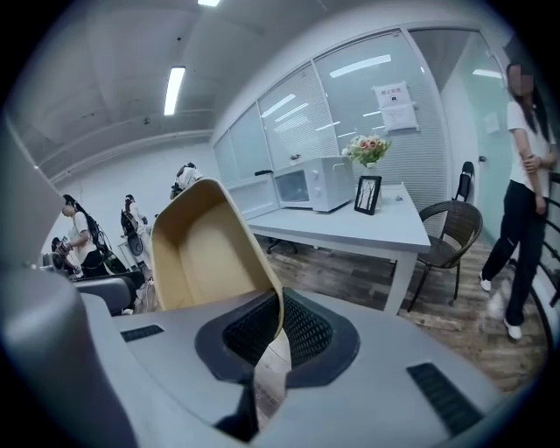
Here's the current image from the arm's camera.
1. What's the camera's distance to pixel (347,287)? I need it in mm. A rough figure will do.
Approximately 1000 mm.
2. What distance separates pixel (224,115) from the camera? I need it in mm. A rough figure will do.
2323 mm or so.
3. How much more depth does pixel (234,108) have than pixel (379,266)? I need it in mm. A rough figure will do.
984 mm farther.
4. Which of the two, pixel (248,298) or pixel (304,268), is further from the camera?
pixel (304,268)
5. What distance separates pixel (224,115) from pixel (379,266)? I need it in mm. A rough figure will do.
About 3800 mm.
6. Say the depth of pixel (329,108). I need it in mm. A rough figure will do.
The camera is 1149 mm from pixel (329,108).
